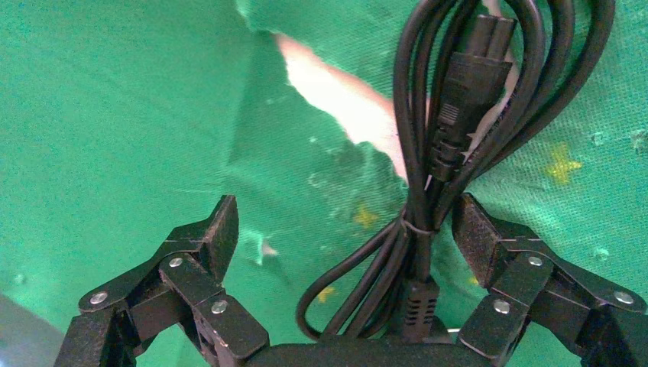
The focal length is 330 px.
From where the picture was taken, pixel column 616, row 227 is about 14.0 cm away.
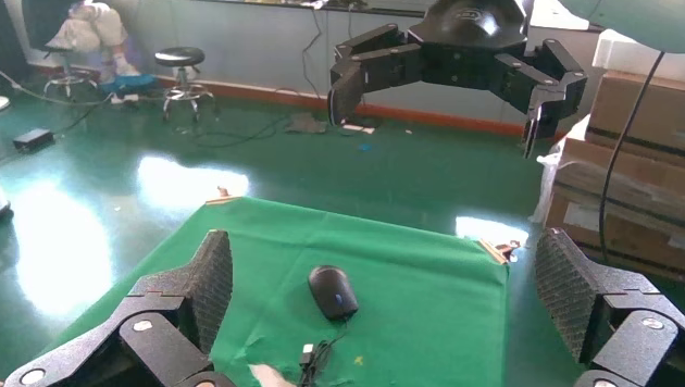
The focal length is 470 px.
From where the picture was taken, the dark oval mouse at column 334, row 290 is about 66.3 cm away.
